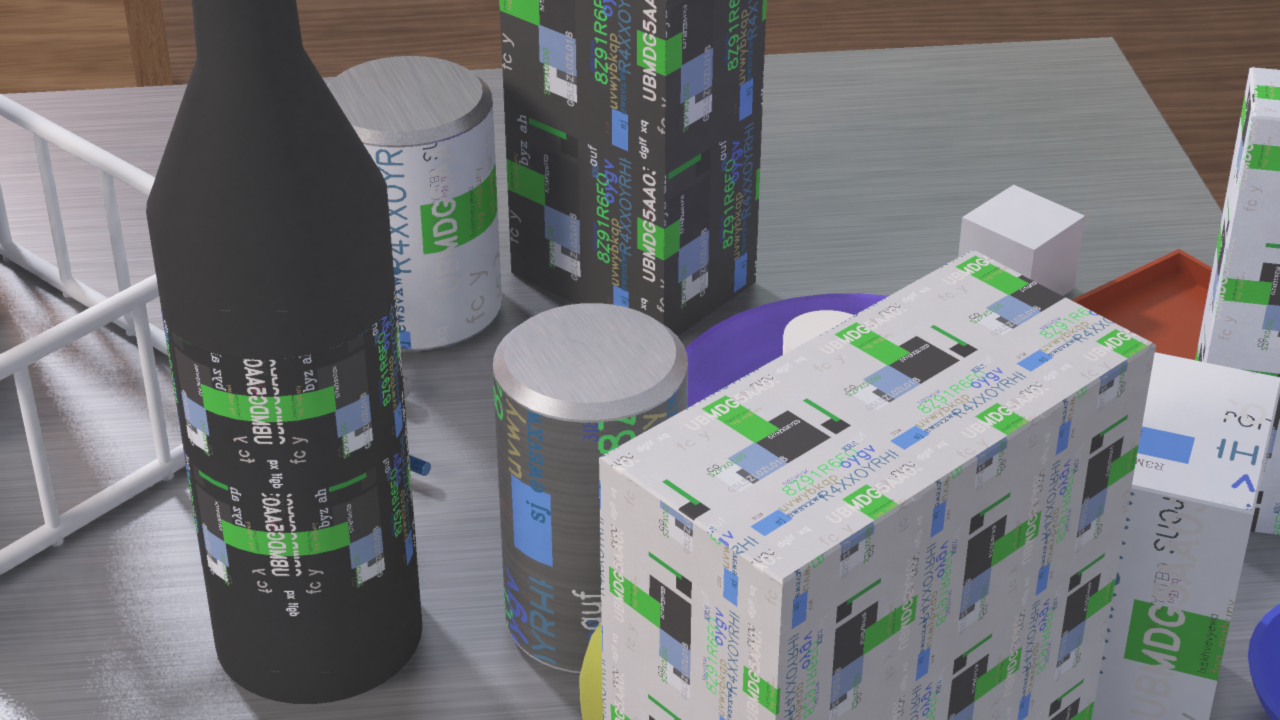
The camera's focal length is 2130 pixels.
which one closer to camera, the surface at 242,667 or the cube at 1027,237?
the surface at 242,667
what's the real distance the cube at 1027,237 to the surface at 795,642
0.45 m
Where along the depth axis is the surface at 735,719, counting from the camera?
0.54 m
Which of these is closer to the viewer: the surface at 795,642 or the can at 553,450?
the surface at 795,642
